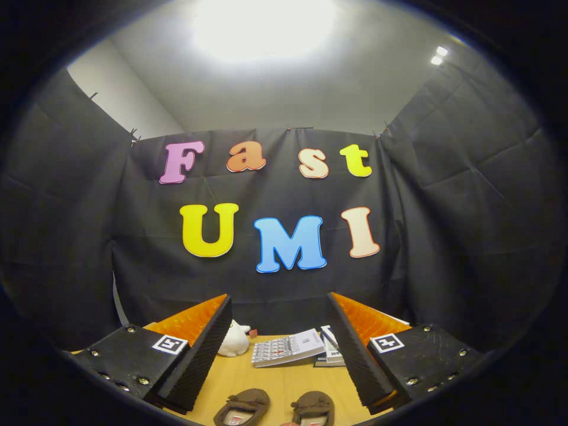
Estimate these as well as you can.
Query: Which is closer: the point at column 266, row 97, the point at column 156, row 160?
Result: The point at column 156, row 160.
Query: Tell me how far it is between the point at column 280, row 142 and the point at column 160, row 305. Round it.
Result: Looks like 134 centimetres.
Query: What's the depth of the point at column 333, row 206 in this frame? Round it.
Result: It's about 106 centimetres away.
